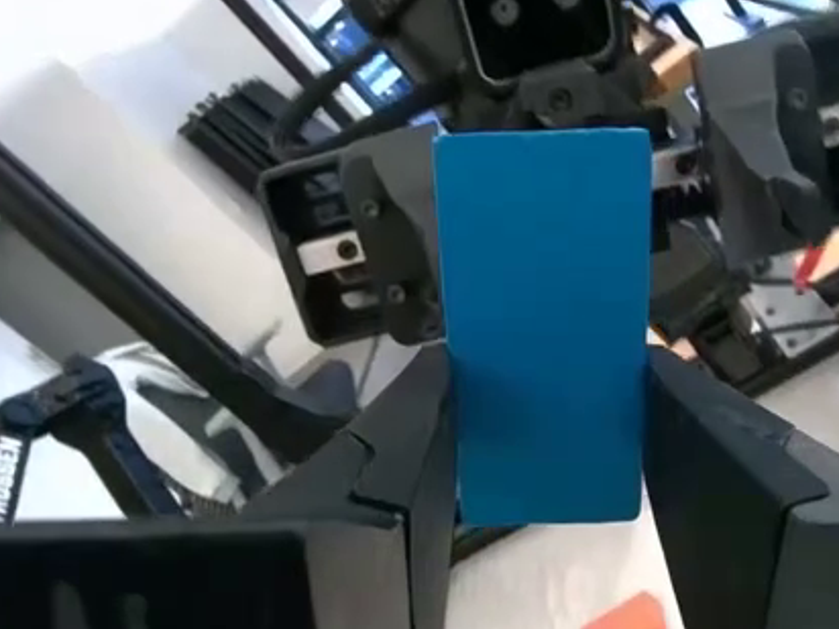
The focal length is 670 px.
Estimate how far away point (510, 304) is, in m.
0.091
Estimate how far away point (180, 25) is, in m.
3.552
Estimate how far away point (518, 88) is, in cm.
19.2
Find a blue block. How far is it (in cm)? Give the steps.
Location: (540, 326)
Opposite edges: (541, 131), (541, 522)
Apparent span = 522 − 131 = 391 px
True span ≈ 5.7 cm
Depth = focal length × true span / apparent span = 670 × 5.7 / 391 = 9.8 cm
